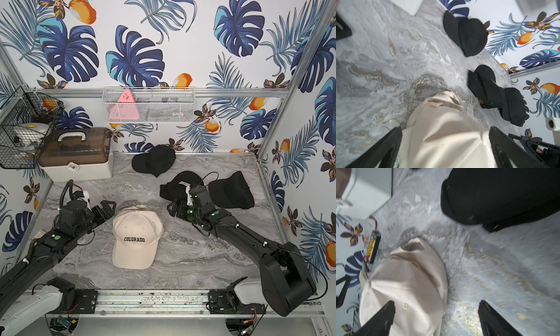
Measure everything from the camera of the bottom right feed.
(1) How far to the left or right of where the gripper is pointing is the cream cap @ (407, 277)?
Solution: Left: 59mm
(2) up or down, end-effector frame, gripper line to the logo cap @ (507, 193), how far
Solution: Up: 91mm
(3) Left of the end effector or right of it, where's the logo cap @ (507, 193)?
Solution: Right
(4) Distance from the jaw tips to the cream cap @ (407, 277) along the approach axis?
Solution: About 85mm
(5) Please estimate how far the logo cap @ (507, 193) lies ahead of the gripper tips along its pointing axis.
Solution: About 72mm
